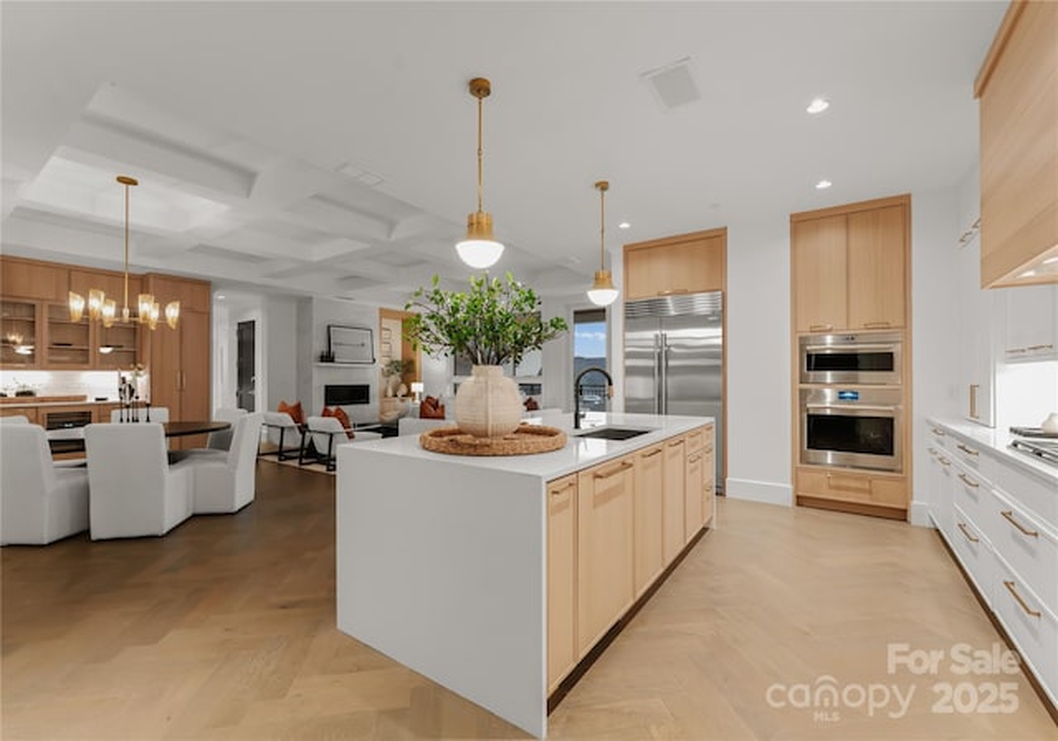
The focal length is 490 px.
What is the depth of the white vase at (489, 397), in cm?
208.8
